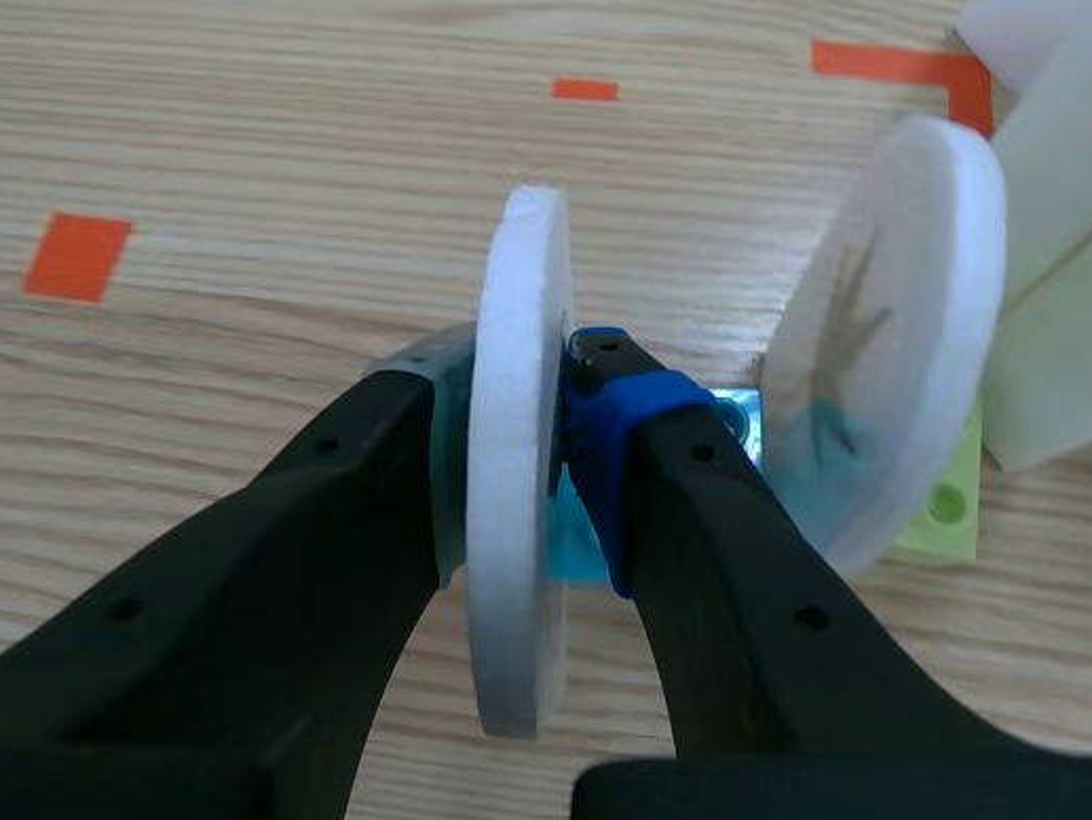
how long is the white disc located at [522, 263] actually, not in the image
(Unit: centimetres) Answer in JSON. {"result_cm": 6}
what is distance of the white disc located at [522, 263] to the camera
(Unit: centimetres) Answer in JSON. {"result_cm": 9}
